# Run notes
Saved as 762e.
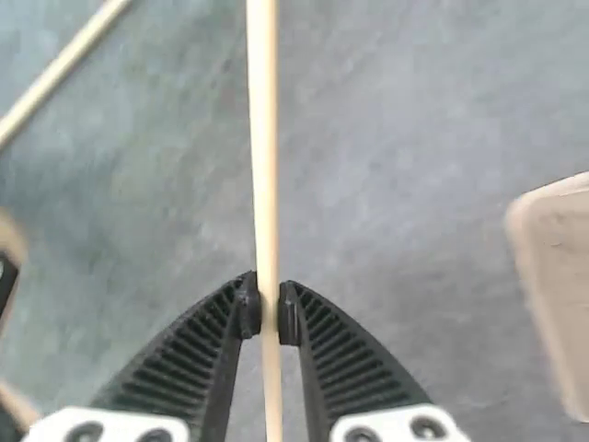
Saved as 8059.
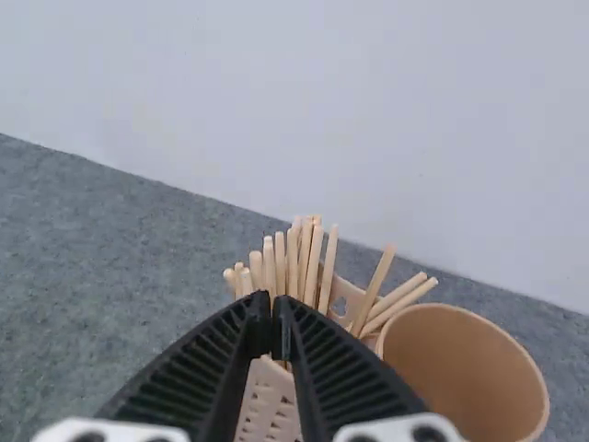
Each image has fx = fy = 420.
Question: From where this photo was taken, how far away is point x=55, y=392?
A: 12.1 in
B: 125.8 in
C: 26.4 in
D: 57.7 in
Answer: A: 12.1 in

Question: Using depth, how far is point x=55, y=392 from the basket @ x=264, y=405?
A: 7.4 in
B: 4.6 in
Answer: A: 7.4 in

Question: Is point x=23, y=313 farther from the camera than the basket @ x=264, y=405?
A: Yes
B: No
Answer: A: Yes

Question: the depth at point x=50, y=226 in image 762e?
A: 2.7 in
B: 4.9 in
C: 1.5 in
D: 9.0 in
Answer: D: 9.0 in

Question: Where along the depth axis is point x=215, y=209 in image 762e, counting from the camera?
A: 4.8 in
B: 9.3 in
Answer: B: 9.3 in

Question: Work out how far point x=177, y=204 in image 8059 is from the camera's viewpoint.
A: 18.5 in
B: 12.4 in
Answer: A: 18.5 in

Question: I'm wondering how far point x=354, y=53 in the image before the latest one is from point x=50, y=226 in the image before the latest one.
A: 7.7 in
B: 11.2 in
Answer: A: 7.7 in

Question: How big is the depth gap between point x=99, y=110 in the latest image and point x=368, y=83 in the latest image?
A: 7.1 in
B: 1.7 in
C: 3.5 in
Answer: C: 3.5 in

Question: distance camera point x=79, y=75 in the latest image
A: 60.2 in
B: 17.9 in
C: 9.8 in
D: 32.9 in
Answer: B: 17.9 in

